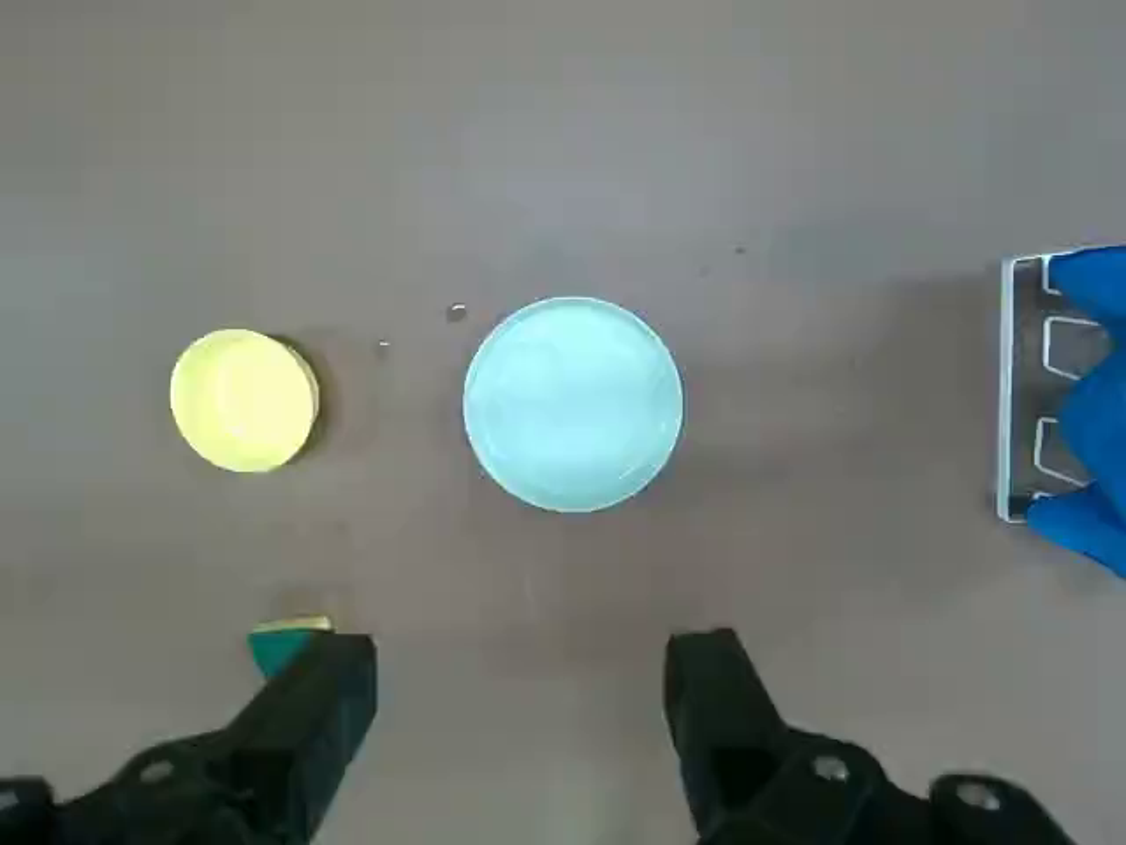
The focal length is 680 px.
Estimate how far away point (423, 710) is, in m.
0.659
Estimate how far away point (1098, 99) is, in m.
0.528
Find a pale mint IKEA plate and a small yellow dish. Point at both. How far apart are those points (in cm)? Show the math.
Pale mint IKEA plate: pixel (572, 405), depth ≈ 58.8 cm
Small yellow dish: pixel (243, 391), depth ≈ 59.2 cm
Offset in the image plane ≈ 28.7 cm
Depth offset = 59.2 - 58.8 = 0.4 cm
Distance = √(offset in the image plane² + depth offset²) = √(28.7² + 0.4²) = 28.7 cm
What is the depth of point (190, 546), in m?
0.630
